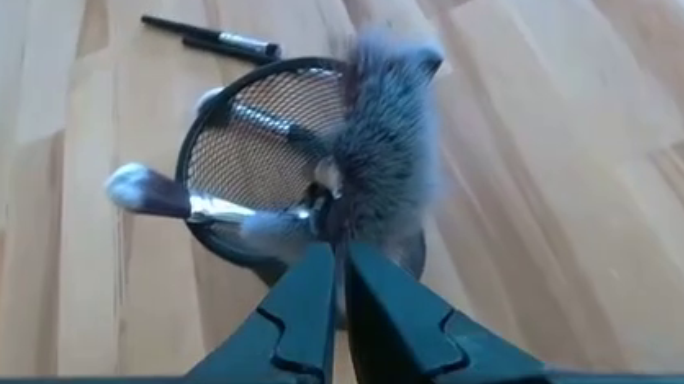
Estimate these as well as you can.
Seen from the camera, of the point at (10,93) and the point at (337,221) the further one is the point at (10,93).
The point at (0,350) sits 29.5 centimetres from the camera.
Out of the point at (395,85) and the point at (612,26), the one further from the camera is the point at (612,26).
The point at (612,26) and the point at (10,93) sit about 43.3 centimetres from each other.
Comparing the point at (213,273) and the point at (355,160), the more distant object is the point at (213,273).
